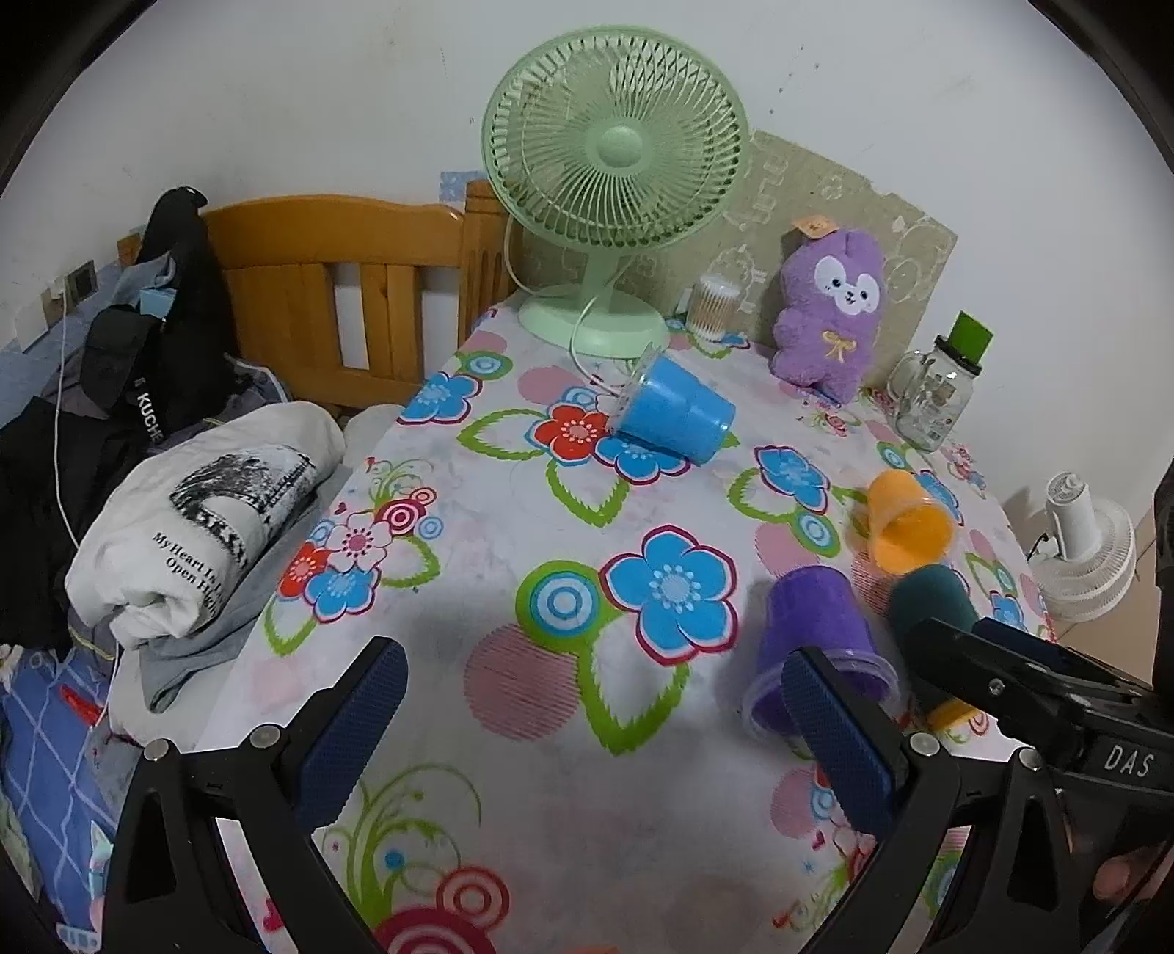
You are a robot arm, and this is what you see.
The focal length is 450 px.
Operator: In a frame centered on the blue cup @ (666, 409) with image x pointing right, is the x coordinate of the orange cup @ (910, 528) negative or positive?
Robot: Positive
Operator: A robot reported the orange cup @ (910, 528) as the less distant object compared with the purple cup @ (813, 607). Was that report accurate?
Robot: No
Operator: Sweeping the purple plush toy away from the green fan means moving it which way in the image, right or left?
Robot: Right
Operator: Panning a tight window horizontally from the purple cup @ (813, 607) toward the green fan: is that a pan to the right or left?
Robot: Left
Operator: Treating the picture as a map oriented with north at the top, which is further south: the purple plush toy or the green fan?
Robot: The purple plush toy
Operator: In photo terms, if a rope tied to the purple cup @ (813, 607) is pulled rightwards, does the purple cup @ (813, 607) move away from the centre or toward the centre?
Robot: Away from the centre
